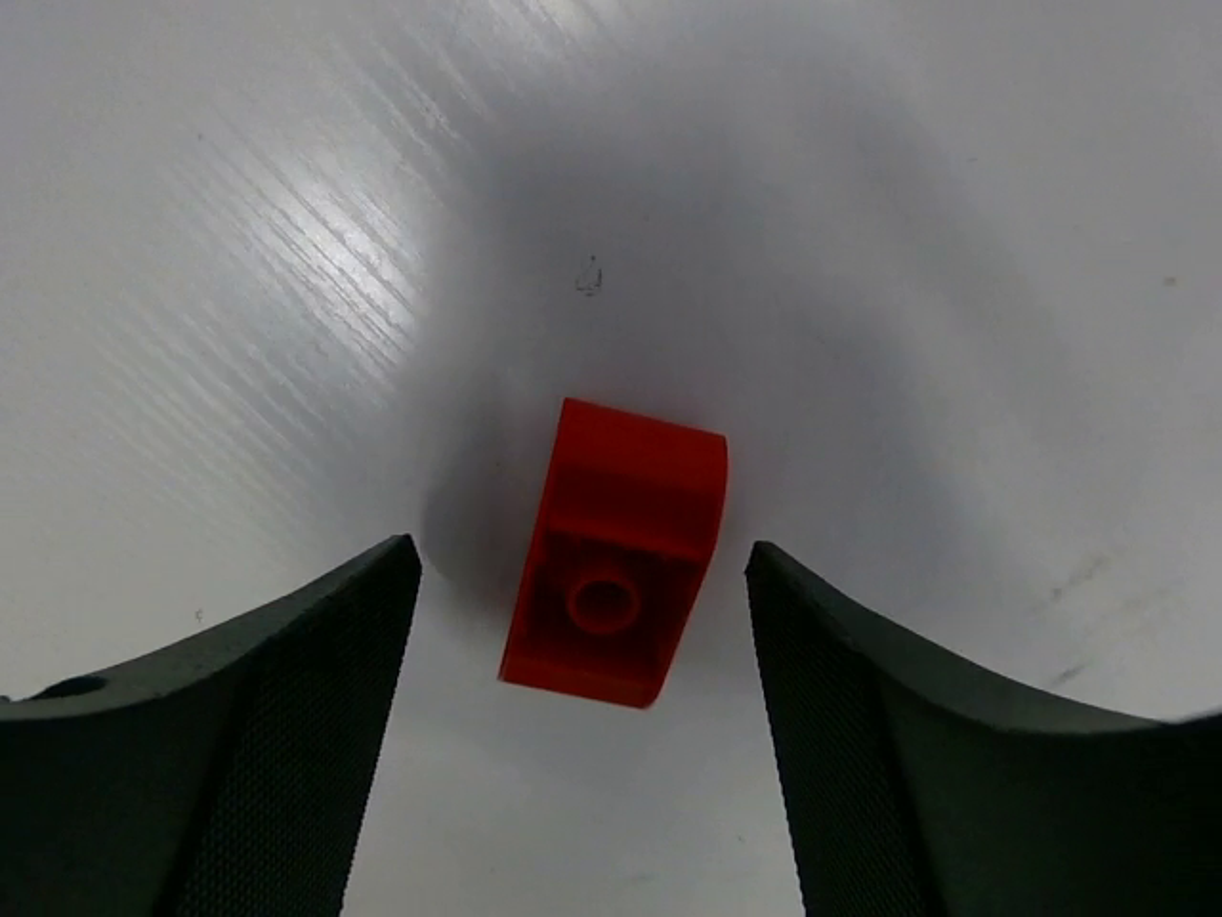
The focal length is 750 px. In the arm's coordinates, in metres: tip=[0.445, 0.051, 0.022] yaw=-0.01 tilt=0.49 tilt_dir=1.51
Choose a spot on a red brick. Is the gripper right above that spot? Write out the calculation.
Red brick: at (615, 551)
Going straight down, the gripper lands at: (578, 552)
Offset right in the image ≈ 0.007 m
Offset up in the image ≈ 0.006 m
Image right, in the arm's axes = (cos(yaw), sin(yaw)) = (cos(-0.01), sin(-0.01)) = (1.000, -0.010)
Image up, in the arm's axes = (-sin(yaw), cos(yaw)) = (0.010, 1.000)
Move = offset right × image right + offset up × image up = 0.007 × (1.000, -0.010) + 0.006 × (0.010, 1.000) = (0.007, 0.006) m
Goal = tip + move = (0.445, 0.051) + (0.007, 0.006) = (0.452, 0.057) m
Length of the move = √(0.007² + 0.006²) = 0.009 m
Lined up (within 0.02 m)? 0.009 < 0.02, so yes
